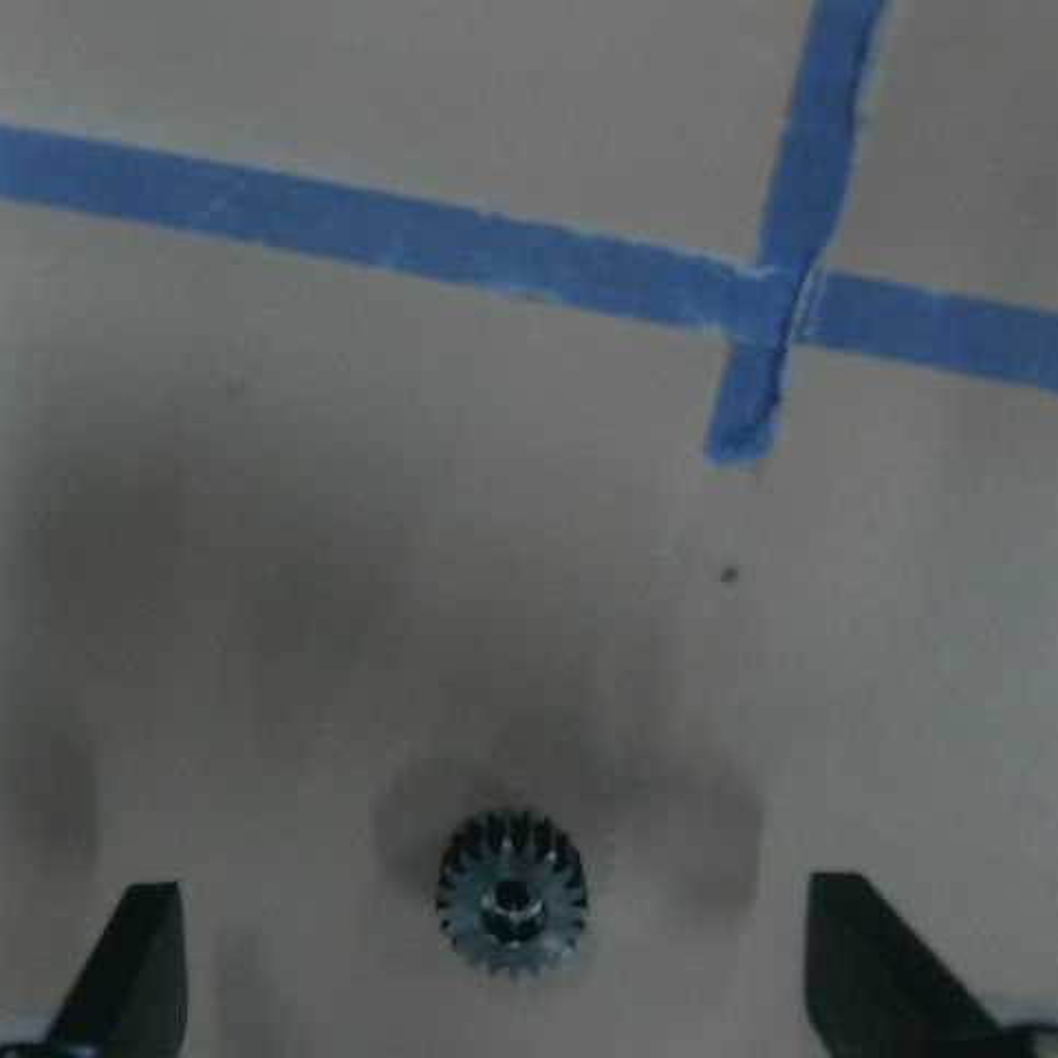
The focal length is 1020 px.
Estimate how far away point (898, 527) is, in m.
0.14
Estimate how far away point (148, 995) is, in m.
0.13
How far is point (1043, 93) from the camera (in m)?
0.13
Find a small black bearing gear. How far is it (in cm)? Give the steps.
Location: (514, 898)
Opposite edges: (504, 967), (522, 814)
Apparent size = sqrt((522 - 504)^2 + (967 - 814)^2) = 154 px
Physical size ≈ 2.2 cm
Depth = focal length * physical size / apparent size = 1020 * 2.2 / 154 = 14.6 cm
